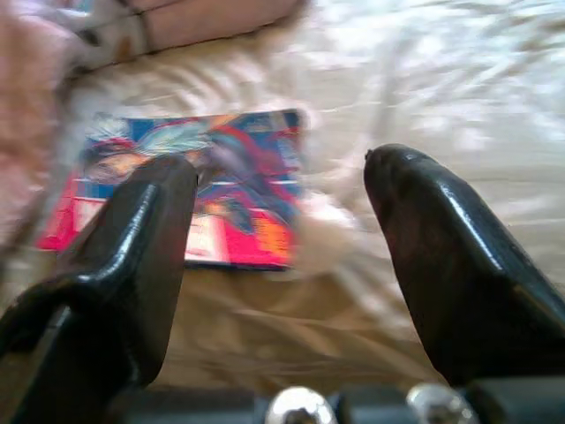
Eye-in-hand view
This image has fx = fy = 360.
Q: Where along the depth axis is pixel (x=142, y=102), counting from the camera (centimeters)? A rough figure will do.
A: About 39 centimeters.
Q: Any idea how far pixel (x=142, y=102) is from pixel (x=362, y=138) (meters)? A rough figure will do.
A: About 0.24 meters.
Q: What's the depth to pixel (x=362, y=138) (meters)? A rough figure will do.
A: About 0.34 meters.
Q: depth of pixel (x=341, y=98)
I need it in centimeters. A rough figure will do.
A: About 37 centimeters.
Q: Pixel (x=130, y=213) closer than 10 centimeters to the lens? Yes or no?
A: Yes.
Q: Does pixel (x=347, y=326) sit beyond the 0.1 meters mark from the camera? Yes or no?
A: Yes.
